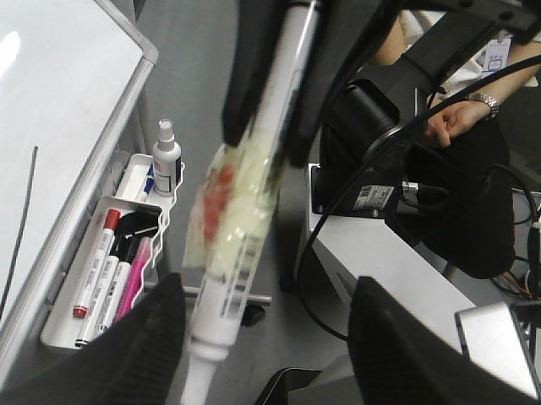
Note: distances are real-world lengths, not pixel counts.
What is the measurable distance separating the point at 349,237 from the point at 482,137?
1.807ft

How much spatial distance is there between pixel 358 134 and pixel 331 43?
0.34 m

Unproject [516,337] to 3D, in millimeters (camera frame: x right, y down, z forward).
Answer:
(111, 69, 190)

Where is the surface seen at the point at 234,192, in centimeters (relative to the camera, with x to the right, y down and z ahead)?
(-1.1, 0.2, 12.1)

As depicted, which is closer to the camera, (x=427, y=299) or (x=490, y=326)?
(x=490, y=326)

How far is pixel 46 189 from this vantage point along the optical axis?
0.36 meters

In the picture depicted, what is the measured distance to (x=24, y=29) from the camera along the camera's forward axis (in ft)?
1.27

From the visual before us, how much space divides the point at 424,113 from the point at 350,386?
39.8 centimetres

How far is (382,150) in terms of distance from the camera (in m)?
0.43

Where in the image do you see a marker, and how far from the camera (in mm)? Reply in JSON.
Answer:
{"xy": [246, 219], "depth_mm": 119}

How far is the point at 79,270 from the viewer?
1.632 feet

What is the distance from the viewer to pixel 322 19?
11.8 centimetres

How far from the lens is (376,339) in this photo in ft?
0.30

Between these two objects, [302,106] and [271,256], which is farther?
[271,256]

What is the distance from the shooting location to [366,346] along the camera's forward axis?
99 mm

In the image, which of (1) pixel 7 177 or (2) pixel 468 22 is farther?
(2) pixel 468 22

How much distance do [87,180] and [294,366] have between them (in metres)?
0.89

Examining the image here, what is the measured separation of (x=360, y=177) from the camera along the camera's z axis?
0.48 metres
